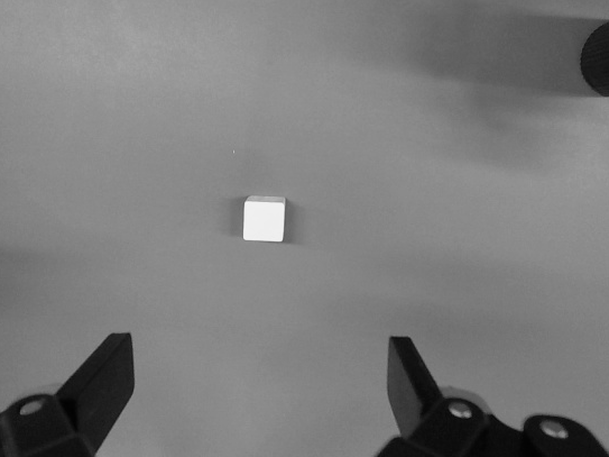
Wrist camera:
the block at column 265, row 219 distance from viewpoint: 53.8 centimetres
